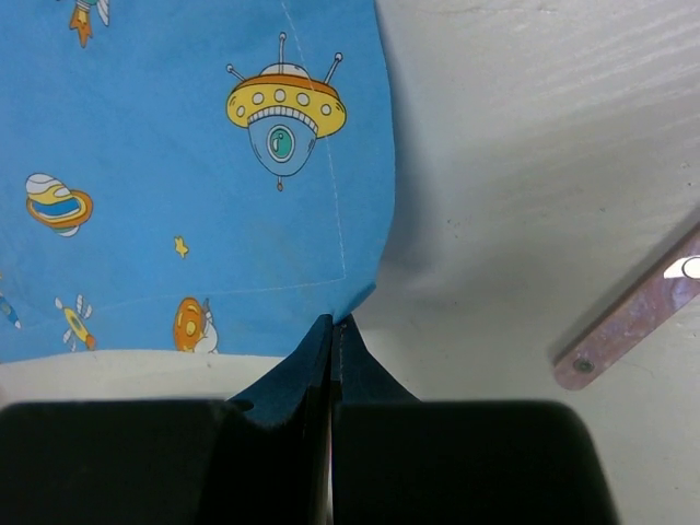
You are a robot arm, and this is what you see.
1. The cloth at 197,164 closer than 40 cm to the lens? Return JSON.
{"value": true}
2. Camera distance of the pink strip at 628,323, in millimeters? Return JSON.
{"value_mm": 137}
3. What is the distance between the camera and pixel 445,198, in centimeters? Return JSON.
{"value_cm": 14.9}
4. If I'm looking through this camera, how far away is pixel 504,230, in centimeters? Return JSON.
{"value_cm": 14.4}
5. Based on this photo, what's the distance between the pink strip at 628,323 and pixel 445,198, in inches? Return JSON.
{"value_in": 2.8}
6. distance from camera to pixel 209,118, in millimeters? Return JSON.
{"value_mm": 177}
